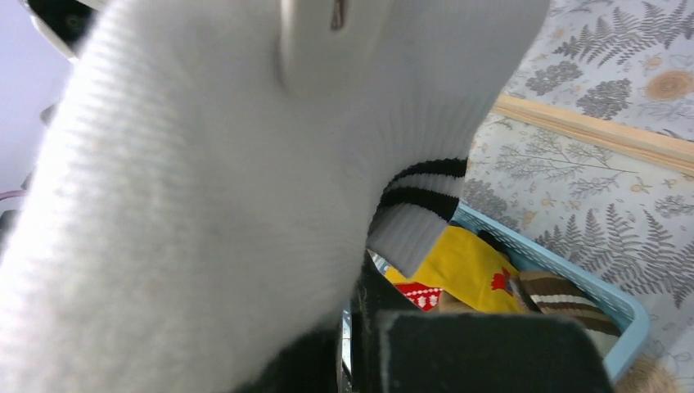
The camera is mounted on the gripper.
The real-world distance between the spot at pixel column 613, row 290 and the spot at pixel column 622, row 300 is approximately 0.01 meters.
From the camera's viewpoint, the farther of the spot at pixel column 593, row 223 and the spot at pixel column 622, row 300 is the spot at pixel column 593, row 223.
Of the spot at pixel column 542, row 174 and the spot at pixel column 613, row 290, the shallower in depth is the spot at pixel column 613, row 290.
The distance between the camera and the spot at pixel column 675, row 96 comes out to 0.38 meters.
